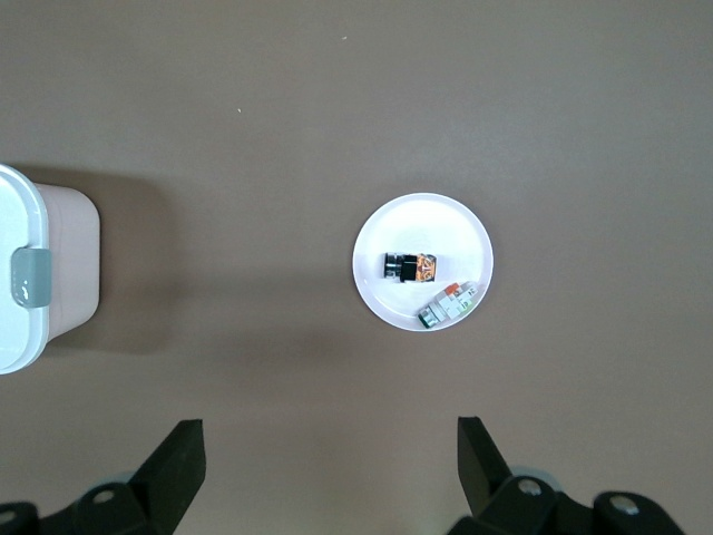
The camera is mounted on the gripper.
- Which way is the plate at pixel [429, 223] from the fingertips, left or right, and how far, in inches?
- Right 4.3 inches
- How deep is the plate relative to the fingertips, in the gripper's pointing direction, in inches?
- ~16.7 inches
